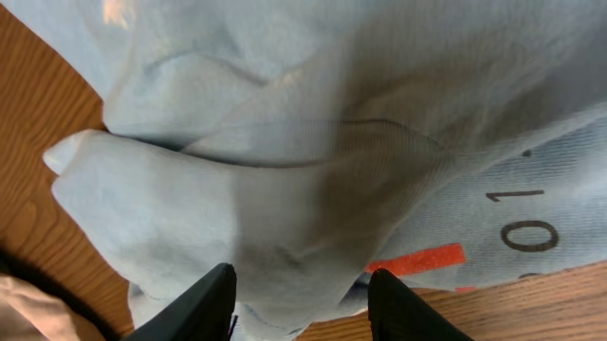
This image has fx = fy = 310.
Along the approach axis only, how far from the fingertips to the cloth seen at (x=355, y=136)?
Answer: Approx. 28 millimetres.
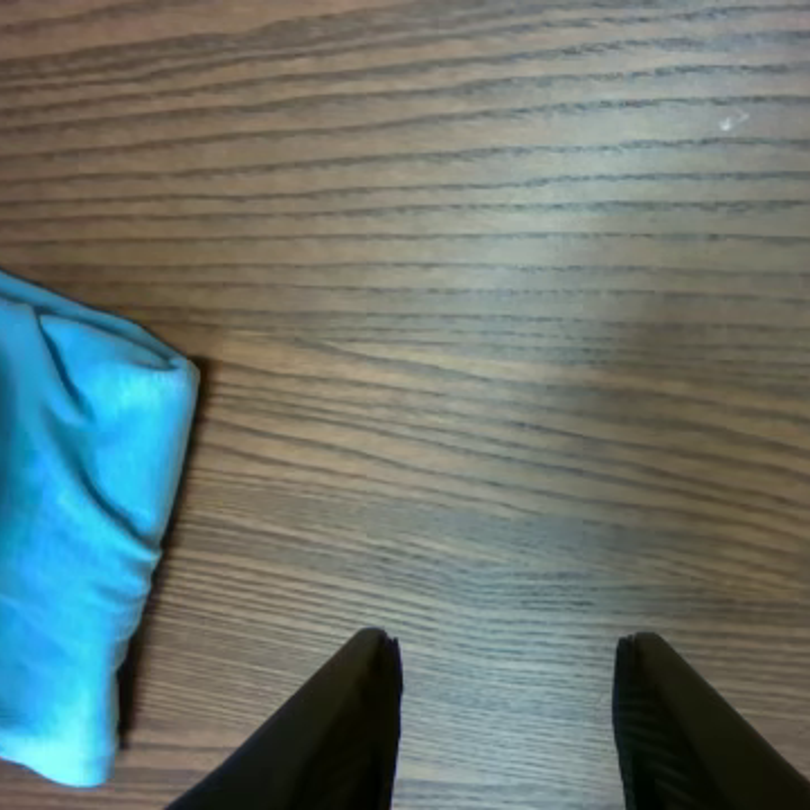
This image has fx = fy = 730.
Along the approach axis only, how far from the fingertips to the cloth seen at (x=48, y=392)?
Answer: Approx. 154 millimetres.
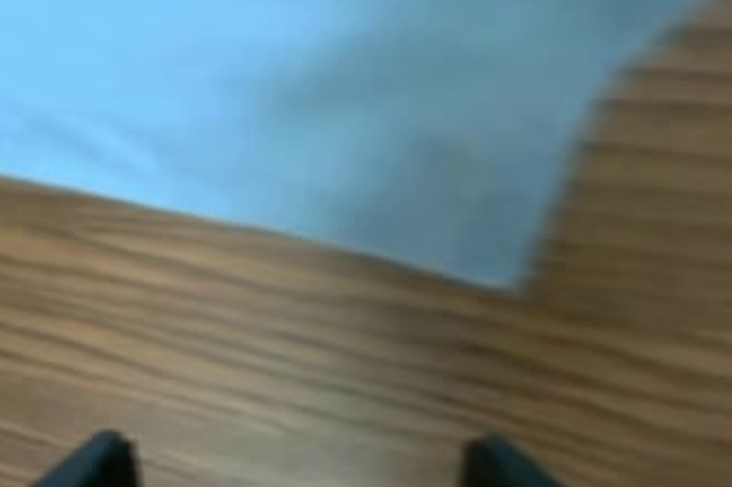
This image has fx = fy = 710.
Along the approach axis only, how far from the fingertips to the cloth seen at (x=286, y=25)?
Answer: Approx. 121 millimetres.
